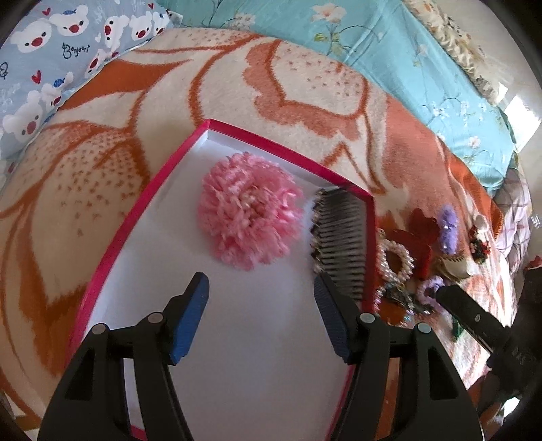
The z-distance from the camera to point (393, 65) is 11.6 inches.
The shallow red-rimmed box at (142, 203) is at a depth of 5.7 inches.
Point (208, 73) is at a depth of 10.6 inches.
The camera's distance to the black hair comb at (338, 237) comes out to 7.3 inches.
Looking through the camera, the pink fluffy flower at (249, 210) is about 6.2 inches away.
Relative to the camera, point (122, 253) sits at a depth of 5.5 inches.
Seen from the camera, point (322, 71) lies at a depth of 12.4 inches.
